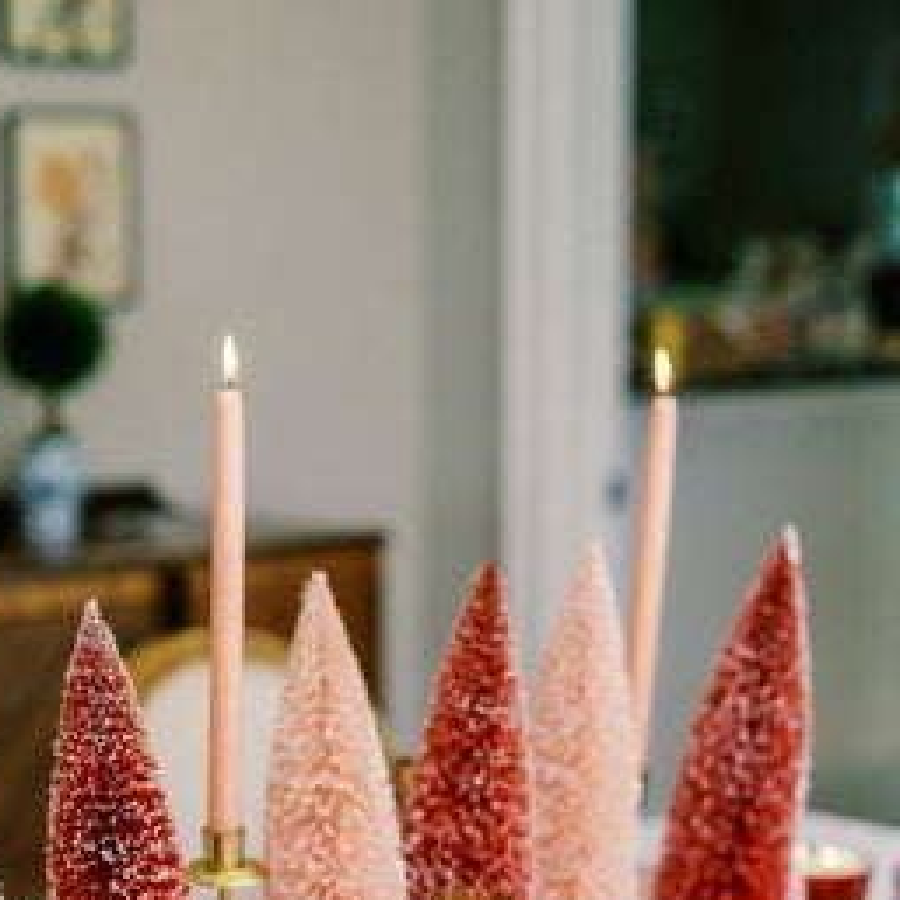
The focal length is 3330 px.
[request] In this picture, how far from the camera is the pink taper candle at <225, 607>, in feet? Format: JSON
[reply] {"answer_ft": 6.0}
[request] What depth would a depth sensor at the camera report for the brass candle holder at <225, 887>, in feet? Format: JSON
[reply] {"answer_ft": 6.1}
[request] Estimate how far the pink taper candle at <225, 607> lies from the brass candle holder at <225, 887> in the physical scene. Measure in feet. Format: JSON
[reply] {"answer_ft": 0.5}
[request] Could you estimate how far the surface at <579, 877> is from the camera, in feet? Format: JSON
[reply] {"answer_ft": 6.8}
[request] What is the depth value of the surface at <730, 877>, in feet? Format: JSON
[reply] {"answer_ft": 7.1}
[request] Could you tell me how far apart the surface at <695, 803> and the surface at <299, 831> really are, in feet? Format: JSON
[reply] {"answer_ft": 1.1}
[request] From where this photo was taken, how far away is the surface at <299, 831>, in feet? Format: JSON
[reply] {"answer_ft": 6.4}
